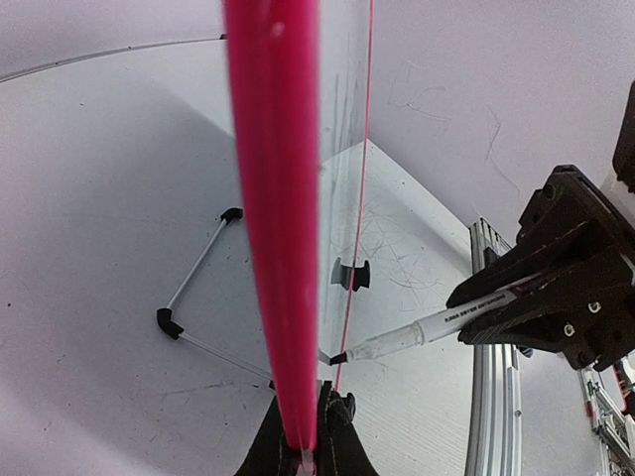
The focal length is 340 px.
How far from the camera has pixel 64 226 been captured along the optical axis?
0.778 feet

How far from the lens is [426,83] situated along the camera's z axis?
621 mm

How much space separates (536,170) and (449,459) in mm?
604

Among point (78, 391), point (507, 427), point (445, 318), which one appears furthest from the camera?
point (507, 427)

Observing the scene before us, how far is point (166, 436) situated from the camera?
0.612 feet

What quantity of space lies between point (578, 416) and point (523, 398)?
27.7 centimetres

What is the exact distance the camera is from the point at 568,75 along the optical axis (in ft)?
1.601

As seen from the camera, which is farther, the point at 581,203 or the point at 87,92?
the point at 87,92

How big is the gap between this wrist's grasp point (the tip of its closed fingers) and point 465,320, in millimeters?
67

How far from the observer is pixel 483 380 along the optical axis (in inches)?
15.21

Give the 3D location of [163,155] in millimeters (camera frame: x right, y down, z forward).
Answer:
(-165, -87, 353)

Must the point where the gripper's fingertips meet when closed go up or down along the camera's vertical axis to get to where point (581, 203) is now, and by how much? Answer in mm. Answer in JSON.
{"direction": "up", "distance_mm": 65}

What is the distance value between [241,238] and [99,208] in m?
0.145

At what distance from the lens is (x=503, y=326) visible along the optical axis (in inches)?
4.55

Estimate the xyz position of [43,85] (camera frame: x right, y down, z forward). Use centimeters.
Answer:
(-34.2, -18.8, 31.3)

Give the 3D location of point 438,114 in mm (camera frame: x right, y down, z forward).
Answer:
(270, -245, 643)

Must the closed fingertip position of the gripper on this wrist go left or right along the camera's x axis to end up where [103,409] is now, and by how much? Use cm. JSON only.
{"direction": "left", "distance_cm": 13.7}

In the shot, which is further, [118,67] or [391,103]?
[391,103]

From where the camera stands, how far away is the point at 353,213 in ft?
1.582

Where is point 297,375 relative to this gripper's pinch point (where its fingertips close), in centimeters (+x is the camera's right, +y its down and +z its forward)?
(-0.2, -3.1, -4.8)

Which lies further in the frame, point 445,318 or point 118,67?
point 118,67

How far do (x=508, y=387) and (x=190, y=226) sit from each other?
0.473m

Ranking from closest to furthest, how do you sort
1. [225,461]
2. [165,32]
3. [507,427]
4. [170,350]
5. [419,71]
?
[225,461]
[170,350]
[507,427]
[165,32]
[419,71]

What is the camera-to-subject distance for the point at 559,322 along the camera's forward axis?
0.417 feet

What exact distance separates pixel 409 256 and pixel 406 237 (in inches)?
1.62

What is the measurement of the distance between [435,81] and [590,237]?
0.599 m

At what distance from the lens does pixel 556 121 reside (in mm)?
544
